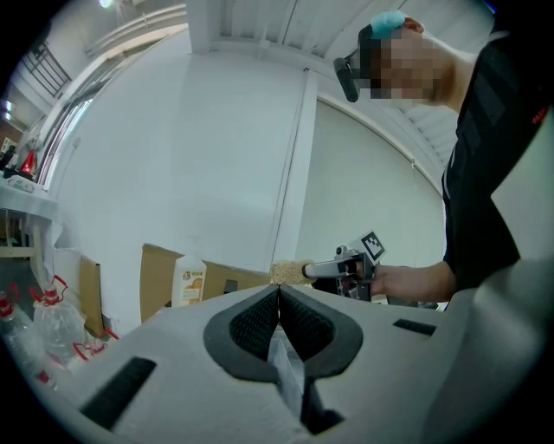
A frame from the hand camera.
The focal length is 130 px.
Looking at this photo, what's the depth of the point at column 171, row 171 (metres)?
0.527 metres
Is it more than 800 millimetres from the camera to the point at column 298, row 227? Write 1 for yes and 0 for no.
0
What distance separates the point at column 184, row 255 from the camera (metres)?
0.493 metres
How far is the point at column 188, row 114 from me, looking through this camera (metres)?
0.574 metres
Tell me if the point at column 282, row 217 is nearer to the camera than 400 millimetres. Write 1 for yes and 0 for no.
0
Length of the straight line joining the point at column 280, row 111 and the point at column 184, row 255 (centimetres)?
99.1 centimetres
